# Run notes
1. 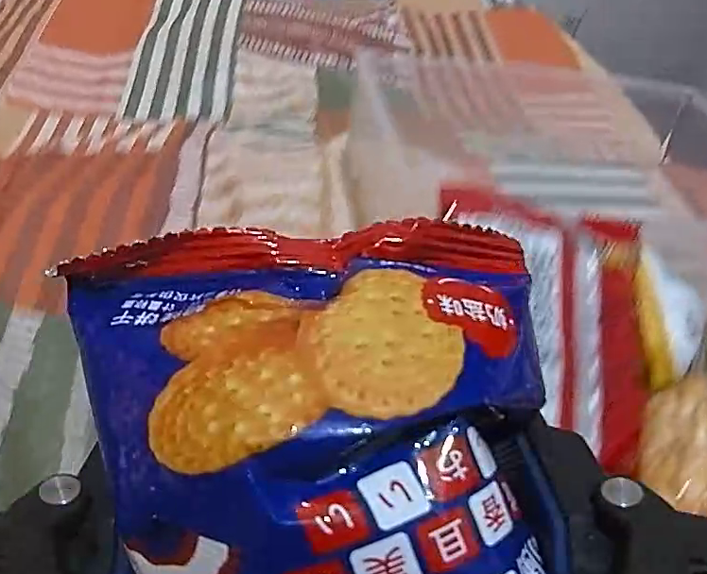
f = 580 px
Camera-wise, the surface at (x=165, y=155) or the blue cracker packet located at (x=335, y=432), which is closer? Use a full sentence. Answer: Of the blue cracker packet located at (x=335, y=432) and the surface at (x=165, y=155), the one nearer the lens is the blue cracker packet located at (x=335, y=432).
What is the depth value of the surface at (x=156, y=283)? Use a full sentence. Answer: The surface at (x=156, y=283) appears at a camera distance of 8.4 centimetres.
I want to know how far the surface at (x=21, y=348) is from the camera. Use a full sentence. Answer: From where the picture was taken, the surface at (x=21, y=348) is about 23.7 centimetres away.
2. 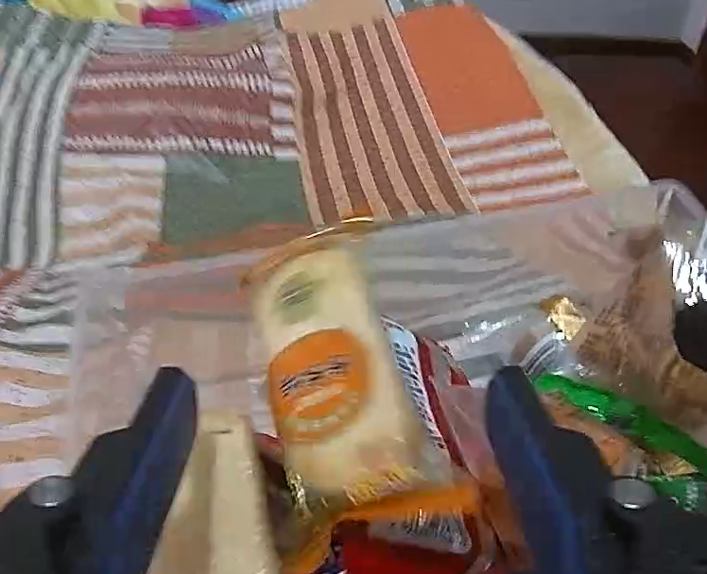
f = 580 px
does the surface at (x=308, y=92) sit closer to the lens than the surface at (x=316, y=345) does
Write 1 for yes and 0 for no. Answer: 0
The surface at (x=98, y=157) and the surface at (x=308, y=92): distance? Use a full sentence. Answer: The direct distance between the surface at (x=98, y=157) and the surface at (x=308, y=92) works out to 19.7 centimetres.
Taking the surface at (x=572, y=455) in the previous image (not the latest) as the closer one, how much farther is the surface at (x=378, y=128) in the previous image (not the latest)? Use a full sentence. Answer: The depth gap between the surface at (x=572, y=455) in the previous image (not the latest) and the farther surface at (x=378, y=128) in the previous image (not the latest) is 18.4 centimetres.
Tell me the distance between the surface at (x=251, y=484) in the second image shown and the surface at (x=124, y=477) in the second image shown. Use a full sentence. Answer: The surface at (x=251, y=484) in the second image shown and the surface at (x=124, y=477) in the second image shown are 5.0 centimetres apart.
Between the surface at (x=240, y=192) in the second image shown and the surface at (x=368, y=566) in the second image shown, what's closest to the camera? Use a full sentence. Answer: Of the two, the surface at (x=240, y=192) in the second image shown and the surface at (x=368, y=566) in the second image shown, the one nearest the camera is the surface at (x=368, y=566) in the second image shown.
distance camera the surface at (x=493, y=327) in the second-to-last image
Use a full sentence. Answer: Along the camera's viewing axis, the surface at (x=493, y=327) in the second-to-last image is 8.6 centimetres out.
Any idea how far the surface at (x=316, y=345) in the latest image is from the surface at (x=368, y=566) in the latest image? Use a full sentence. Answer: Between the surface at (x=316, y=345) in the latest image and the surface at (x=368, y=566) in the latest image, the distance is 6.0 centimetres.
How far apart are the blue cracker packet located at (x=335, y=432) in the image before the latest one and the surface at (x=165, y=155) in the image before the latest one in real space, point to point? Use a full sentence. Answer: The vector from the blue cracker packet located at (x=335, y=432) in the image before the latest one to the surface at (x=165, y=155) in the image before the latest one has a length of 33.5 centimetres.
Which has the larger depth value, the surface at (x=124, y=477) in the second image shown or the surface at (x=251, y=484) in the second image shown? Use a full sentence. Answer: Of the surface at (x=124, y=477) in the second image shown and the surface at (x=251, y=484) in the second image shown, the one farther from the camera is the surface at (x=251, y=484) in the second image shown.
